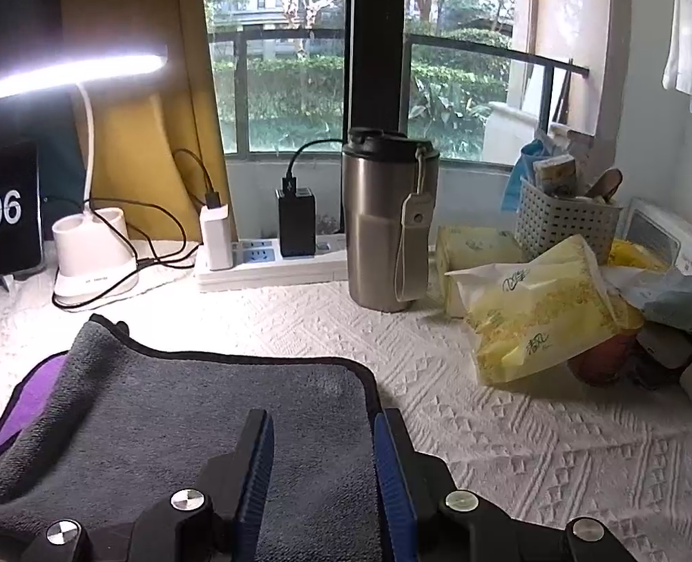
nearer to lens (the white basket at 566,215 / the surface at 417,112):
The white basket at 566,215.
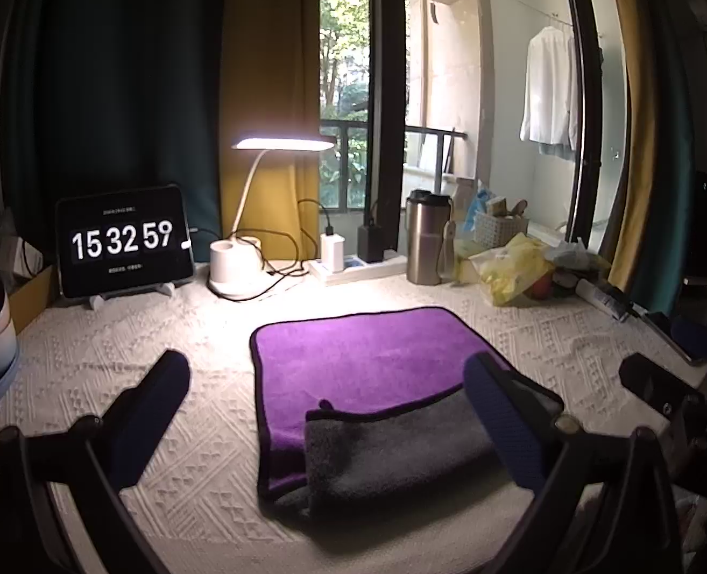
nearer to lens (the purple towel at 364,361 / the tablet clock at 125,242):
The purple towel.
